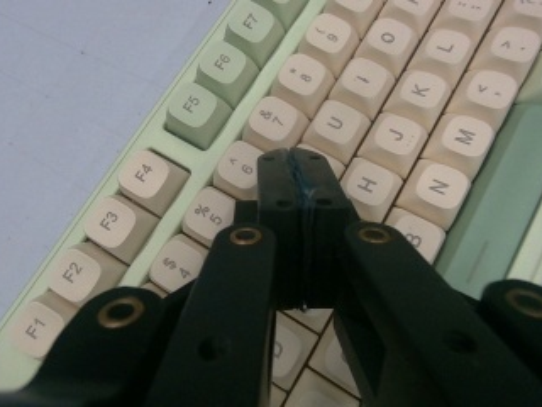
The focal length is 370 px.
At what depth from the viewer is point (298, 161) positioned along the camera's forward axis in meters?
0.101

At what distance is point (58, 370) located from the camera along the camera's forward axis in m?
0.050

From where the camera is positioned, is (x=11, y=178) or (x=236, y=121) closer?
(x=236, y=121)

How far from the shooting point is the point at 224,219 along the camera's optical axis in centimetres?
11.5

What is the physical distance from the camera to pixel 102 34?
197mm

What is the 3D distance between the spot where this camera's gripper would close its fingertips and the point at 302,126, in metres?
0.028

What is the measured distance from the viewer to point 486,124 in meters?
0.115

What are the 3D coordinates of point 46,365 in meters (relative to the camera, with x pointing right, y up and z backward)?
(-0.032, -0.023, -0.051)

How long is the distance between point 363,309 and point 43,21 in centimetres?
23.6

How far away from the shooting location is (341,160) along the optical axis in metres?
0.122

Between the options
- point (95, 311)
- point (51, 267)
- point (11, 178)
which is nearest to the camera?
point (95, 311)

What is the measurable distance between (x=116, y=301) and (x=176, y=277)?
4.8 cm

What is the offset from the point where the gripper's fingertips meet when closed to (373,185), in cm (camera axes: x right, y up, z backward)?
(2.8, 0.1, -0.7)

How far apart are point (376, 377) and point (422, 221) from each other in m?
0.055

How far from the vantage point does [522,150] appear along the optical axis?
0.369 ft

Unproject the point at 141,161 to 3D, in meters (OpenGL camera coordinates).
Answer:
(-0.043, 0.014, -0.121)

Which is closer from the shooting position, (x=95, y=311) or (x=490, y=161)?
(x=95, y=311)

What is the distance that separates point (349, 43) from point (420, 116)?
0.119 feet

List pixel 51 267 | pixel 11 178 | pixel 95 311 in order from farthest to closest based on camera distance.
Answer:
pixel 11 178
pixel 51 267
pixel 95 311

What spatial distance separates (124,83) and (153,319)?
15.6cm

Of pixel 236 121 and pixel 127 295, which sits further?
pixel 236 121

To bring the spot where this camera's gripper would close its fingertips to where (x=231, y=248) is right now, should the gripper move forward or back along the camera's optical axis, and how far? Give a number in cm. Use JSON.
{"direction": "back", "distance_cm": 3.4}

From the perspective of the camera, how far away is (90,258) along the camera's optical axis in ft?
0.375

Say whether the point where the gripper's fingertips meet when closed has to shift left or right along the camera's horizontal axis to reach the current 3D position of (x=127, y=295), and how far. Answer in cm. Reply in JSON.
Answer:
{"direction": "left", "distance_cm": 3.0}

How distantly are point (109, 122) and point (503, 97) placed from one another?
0.165 m

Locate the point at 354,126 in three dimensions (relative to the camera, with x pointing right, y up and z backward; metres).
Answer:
(0.028, 0.025, -0.121)

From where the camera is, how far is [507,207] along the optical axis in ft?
0.354
